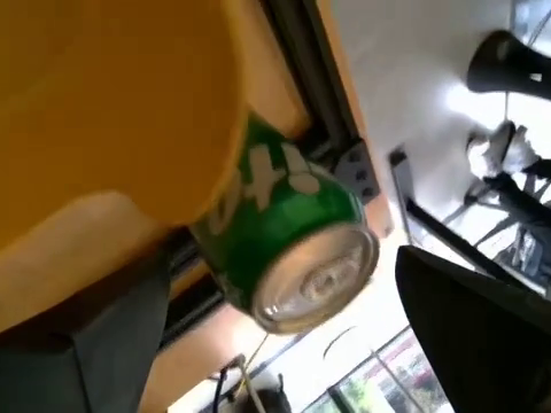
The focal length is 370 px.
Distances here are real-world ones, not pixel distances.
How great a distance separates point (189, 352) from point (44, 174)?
0.679ft

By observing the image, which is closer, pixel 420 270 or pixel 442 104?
pixel 420 270

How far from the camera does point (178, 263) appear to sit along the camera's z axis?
0.254 meters

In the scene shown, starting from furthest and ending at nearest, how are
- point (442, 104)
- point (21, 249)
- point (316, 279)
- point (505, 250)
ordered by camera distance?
point (505, 250) > point (442, 104) > point (21, 249) > point (316, 279)

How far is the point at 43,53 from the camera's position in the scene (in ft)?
0.502

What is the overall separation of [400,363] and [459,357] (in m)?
3.208

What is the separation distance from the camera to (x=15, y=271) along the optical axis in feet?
0.663

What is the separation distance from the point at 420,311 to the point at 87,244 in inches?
7.52

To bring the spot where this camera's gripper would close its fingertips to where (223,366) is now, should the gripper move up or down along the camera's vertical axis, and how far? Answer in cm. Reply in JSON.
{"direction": "down", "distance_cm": 14.0}

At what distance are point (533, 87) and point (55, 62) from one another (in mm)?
1801

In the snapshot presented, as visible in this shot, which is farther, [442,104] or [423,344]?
[442,104]

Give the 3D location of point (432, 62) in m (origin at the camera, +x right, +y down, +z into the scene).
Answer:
(0.619, -0.573, 1.532)

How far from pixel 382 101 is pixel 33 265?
1.504 m

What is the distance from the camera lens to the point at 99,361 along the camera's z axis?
6.6 cm

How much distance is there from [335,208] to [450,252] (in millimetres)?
2179

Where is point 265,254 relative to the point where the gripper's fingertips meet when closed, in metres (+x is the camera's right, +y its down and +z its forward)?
(-0.005, -0.003, 0.014)

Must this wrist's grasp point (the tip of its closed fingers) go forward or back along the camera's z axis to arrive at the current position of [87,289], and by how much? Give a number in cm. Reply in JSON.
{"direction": "back", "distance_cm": 3.3}

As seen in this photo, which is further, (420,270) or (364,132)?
(364,132)

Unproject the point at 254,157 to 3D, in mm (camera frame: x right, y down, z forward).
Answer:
(-8, -18, 140)

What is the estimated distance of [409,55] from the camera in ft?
4.767

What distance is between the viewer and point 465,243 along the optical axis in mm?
1859

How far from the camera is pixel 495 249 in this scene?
2.400 meters

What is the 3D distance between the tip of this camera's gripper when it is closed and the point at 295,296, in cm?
3.1

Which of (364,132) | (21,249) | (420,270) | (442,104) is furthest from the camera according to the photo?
(442,104)

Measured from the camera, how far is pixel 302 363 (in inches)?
97.11

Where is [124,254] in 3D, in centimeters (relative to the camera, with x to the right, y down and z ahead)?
(-9.7, 3.1, 23.4)

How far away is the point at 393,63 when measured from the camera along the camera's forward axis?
4.716ft
